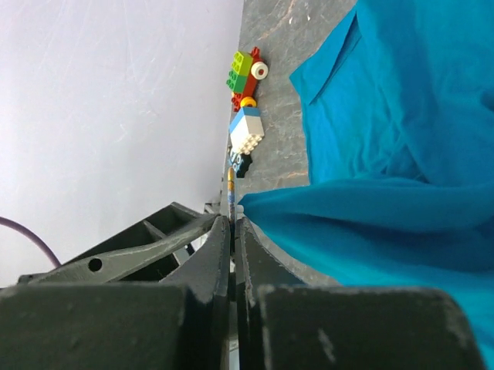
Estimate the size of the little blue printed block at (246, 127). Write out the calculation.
Physical size ≈ 8.2 cm
Endpoints: (246, 107), (246, 153)
Size in the image = 153 - 107 = 46 px
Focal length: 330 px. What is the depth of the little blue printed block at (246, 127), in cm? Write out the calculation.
Distance = focal length * physical size / size in the image = 330 * 8.2 / 46 = 58.8 cm
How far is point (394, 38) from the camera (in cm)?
31.8
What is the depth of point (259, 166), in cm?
58.8
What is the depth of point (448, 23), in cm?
27.9
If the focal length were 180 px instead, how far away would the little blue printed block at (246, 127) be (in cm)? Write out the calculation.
Distance = focal length * physical size / size in the image = 180 * 8.2 / 46 = 32.1 cm
